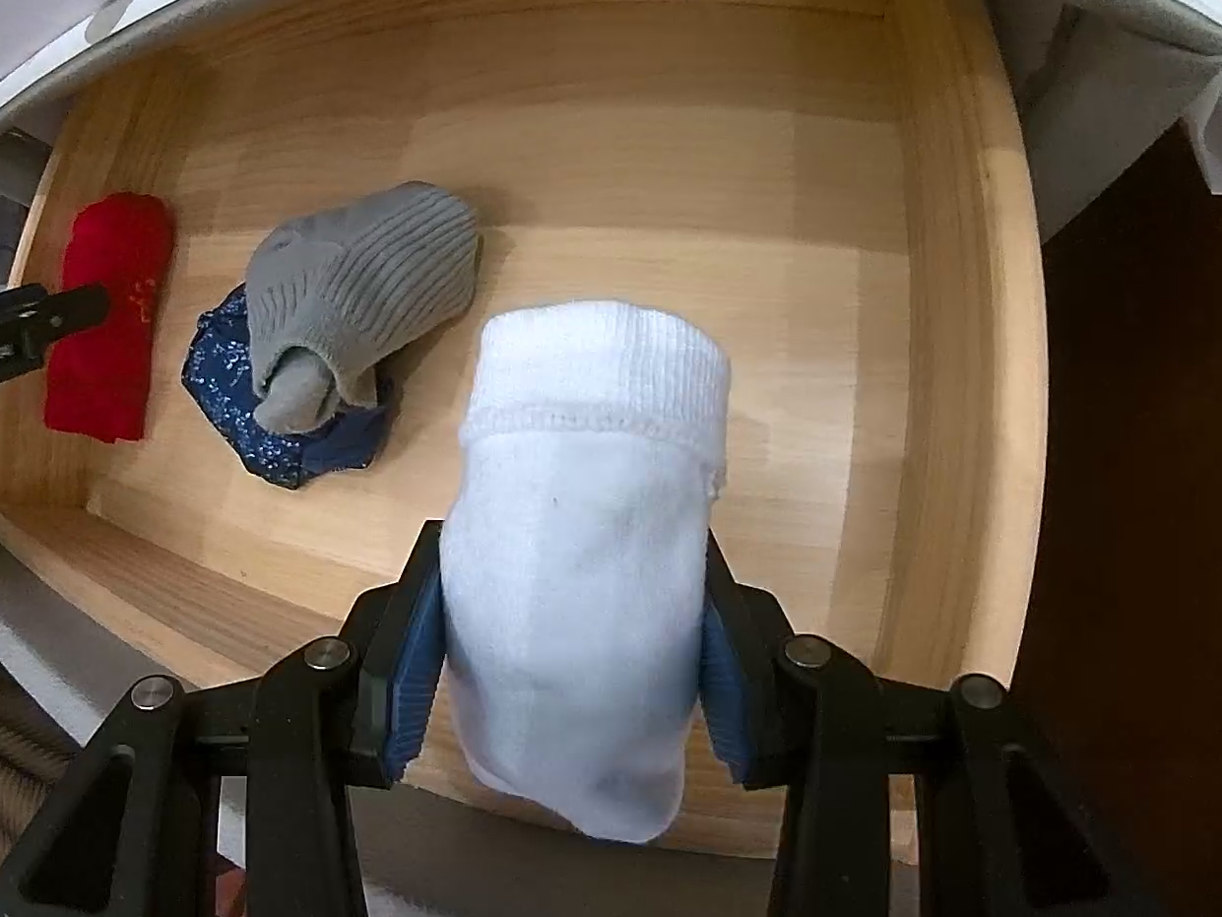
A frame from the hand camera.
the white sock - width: 4.5 centimeters
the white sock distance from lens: 9.0 centimeters
